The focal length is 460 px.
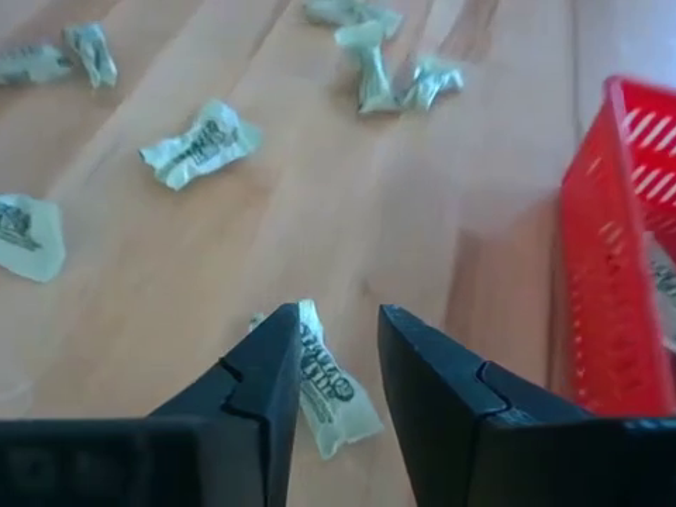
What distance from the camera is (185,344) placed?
0.166m

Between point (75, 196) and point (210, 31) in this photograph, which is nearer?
point (75, 196)

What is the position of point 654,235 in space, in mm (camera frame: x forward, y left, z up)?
(229, -151, 9)

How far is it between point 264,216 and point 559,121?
0.600 feet

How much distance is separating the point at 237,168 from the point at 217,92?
5.3 cm

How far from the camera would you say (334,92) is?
24.9cm

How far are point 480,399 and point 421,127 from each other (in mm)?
203

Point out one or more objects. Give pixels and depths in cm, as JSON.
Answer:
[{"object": "red bin", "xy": [590, 282], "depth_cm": 18.4}, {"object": "wrapper", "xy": [323, 378], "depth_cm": 15.8}, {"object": "desk", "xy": [140, 268], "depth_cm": 17.8}]

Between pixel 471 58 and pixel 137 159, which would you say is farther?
pixel 471 58

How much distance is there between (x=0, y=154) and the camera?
0.192 m

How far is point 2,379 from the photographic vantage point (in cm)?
14.8

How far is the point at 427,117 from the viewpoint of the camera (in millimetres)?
252

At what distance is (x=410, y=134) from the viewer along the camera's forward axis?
243 mm

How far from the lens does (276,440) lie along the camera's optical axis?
0.218ft

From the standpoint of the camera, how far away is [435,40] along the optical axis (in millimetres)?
290

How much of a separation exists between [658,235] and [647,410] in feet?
0.421

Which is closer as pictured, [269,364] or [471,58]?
[269,364]

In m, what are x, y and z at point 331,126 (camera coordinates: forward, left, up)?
(0.236, 0.004, 0.066)
